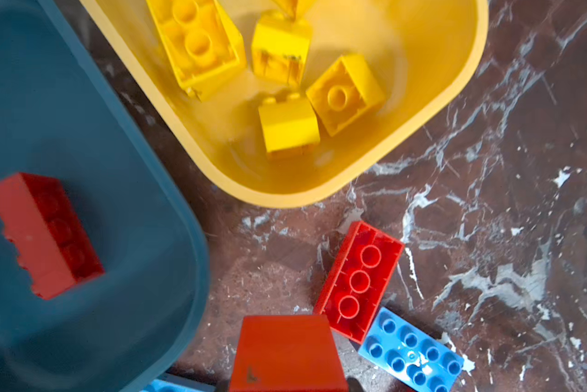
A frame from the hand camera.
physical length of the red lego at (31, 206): 6 centimetres
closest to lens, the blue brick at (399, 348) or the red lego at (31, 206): the red lego
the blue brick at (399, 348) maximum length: 6 centimetres
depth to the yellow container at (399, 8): 19 centimetres
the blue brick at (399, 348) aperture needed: 3 centimetres
